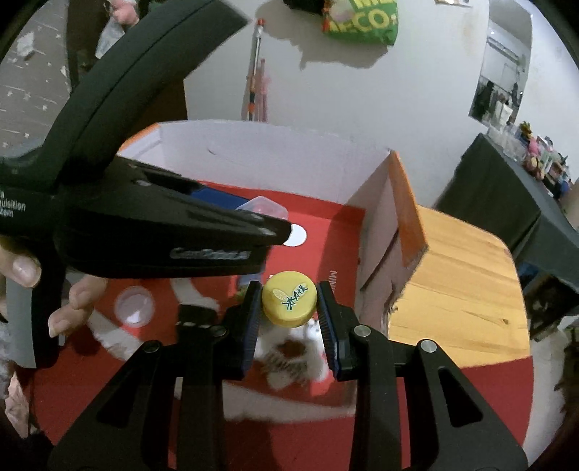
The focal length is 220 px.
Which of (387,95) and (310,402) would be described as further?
(387,95)

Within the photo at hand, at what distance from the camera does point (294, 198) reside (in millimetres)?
242

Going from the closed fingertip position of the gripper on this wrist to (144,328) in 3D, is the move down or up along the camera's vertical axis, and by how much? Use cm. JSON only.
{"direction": "down", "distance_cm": 4.6}

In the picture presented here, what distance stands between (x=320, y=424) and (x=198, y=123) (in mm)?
294

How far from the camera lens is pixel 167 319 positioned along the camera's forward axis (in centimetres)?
16.8

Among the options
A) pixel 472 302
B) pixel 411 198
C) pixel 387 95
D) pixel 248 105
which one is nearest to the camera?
pixel 411 198

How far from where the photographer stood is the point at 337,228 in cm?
24.7

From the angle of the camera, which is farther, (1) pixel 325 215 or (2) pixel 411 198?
(1) pixel 325 215

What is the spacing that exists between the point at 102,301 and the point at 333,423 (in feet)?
0.785

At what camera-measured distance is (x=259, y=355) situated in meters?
0.149

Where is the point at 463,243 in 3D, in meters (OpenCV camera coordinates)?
(0.260, 0.010, 0.254)

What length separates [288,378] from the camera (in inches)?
5.34

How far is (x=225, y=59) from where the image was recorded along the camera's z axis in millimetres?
845

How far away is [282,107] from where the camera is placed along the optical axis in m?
1.055

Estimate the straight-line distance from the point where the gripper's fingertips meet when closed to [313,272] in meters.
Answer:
0.089

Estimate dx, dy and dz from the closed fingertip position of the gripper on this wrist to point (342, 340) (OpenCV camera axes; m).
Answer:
(0.020, 0.002, -0.054)

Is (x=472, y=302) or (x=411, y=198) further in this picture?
(x=472, y=302)

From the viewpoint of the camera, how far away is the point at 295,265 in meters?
0.220

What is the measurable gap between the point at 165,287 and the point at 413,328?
24.5 centimetres

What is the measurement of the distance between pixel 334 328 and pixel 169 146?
0.853 feet

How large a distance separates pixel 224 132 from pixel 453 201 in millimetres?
1145

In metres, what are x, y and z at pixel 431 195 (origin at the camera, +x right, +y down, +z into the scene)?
(0.797, -0.225, 1.032)

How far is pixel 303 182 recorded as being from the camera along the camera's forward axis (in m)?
0.226

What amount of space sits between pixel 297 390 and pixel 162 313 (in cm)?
13.3

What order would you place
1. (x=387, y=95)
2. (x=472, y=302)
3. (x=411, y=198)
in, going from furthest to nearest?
(x=387, y=95) → (x=472, y=302) → (x=411, y=198)

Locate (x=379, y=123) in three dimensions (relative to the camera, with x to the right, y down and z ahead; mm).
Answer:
(443, -544, 908)

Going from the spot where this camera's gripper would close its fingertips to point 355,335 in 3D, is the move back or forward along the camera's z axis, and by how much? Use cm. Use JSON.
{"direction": "back", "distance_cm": 5.3}
